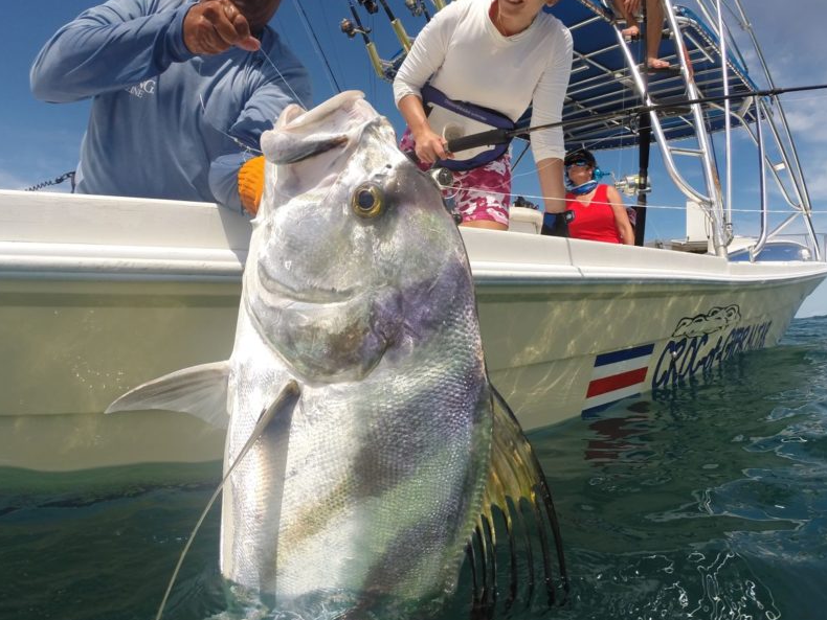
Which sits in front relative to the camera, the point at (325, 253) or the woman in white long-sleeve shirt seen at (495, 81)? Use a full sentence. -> Of the point at (325, 253) and the woman in white long-sleeve shirt seen at (495, 81), the lower depth value goes to the point at (325, 253).
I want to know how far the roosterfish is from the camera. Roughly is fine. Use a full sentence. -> The depth of the roosterfish is 87 cm.
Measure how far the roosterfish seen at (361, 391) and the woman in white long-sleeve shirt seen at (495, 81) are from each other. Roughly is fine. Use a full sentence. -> distance from the roosterfish seen at (361, 391) to the woman in white long-sleeve shirt seen at (495, 81) is roughly 125 cm
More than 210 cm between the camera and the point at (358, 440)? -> No
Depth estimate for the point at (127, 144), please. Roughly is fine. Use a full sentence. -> The distance from the camera to the point at (127, 144) is 143 cm.
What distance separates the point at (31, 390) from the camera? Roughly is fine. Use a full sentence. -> The depth at the point at (31, 390) is 115 cm.
